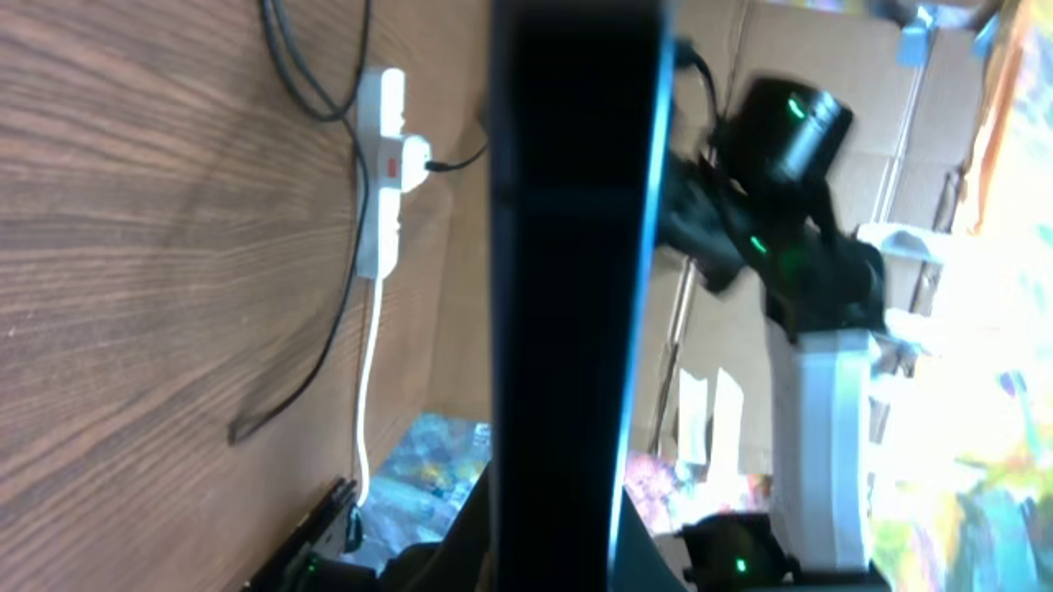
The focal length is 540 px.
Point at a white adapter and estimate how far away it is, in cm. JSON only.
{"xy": [397, 153], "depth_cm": 48.3}
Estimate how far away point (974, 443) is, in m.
0.976
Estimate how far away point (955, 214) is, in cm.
90.8
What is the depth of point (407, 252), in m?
0.720
